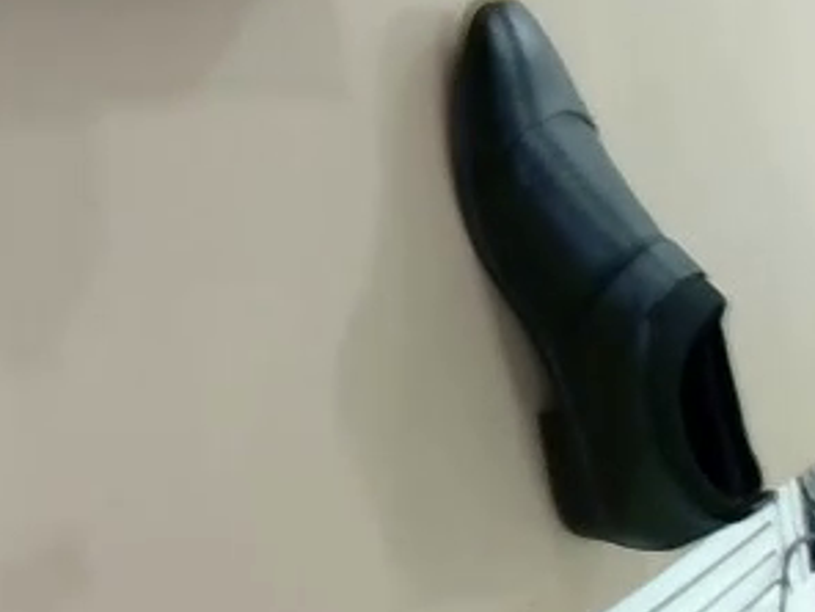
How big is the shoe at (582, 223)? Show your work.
Actual size ≈ 26.6 cm
Opposite edges: (511, 1), (685, 542)
Apparent size = √((685 − 511)² + (542 − 1)²) = 568 px
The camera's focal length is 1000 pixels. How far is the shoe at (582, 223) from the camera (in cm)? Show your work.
Depth = focal length × actual size / apparent size = 1000 × 26.6 / 568 = 46.8 cm
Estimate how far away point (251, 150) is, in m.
0.375
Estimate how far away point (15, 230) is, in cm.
31.0
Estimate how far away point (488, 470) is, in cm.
46.6
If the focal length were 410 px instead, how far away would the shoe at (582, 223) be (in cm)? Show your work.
Depth = focal length × actual size / apparent size = 410 × 26.6 / 568 = 19.2 cm
